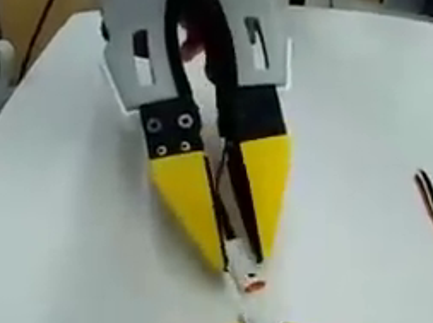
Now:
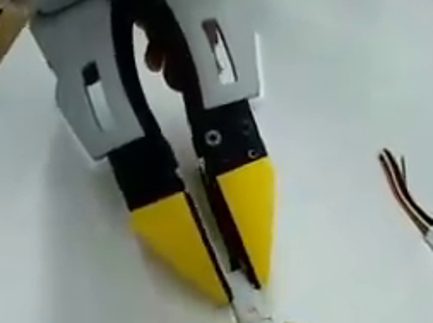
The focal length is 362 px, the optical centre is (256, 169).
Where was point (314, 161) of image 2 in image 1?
[350, 171]
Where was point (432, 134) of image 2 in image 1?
out of view
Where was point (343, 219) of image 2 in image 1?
[376, 228]
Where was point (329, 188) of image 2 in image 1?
[364, 198]
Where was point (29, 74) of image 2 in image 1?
[75, 55]
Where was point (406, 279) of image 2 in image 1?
out of view
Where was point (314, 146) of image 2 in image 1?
[351, 157]
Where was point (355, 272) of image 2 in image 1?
[386, 278]
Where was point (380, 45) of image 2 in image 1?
[416, 71]
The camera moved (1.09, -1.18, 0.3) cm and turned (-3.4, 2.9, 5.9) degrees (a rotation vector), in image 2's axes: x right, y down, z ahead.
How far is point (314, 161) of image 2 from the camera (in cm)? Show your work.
Same point in image 1: (350, 171)
Lens distortion: small
Corrected for the turn = (350, 171) rotated by (3.4, -2.9, -5.9) degrees = (330, 141)
Disparity in y = 141 − 161 = -20 px
Pixels from centre = 141 − 169 = -28 px
Depth = (focal length × move down − pixels from centre × move ahead) / disparity = (362 × (-1.18) − (-28) × 0.3) / (-20) = (-427.16 − (-8.4)) / (-20) = -418.76 / (-20) = 20.9 cm
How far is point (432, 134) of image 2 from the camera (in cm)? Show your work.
Same point in image 1: out of view, so can't triangulate
Depth by eye ≈ 23.9 cm
